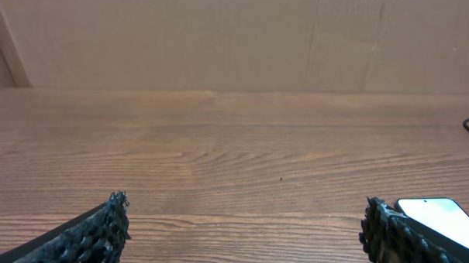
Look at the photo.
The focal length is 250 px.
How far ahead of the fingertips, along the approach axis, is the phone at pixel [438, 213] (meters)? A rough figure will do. approximately 0.15 meters
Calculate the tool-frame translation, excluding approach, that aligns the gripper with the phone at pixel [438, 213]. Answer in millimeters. right 226 millimeters, down 154 millimeters
